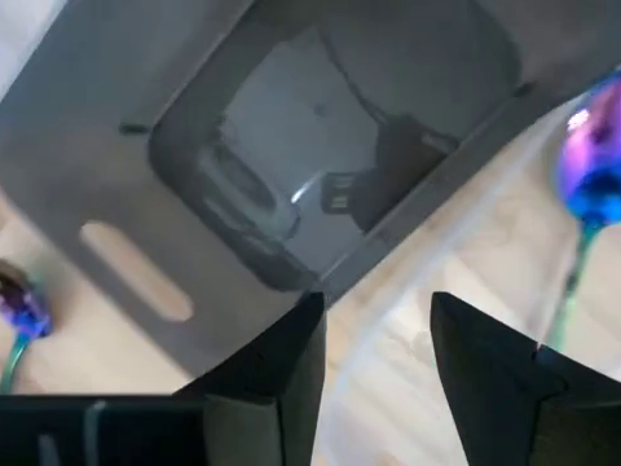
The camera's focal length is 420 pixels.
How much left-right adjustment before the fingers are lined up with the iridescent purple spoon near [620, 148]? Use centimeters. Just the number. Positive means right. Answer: +9.6
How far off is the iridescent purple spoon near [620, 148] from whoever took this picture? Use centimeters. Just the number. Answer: 16.1
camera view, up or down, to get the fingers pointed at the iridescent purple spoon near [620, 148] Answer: up
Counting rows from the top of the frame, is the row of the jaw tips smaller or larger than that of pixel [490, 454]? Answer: smaller
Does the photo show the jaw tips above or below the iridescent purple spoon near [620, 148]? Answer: below
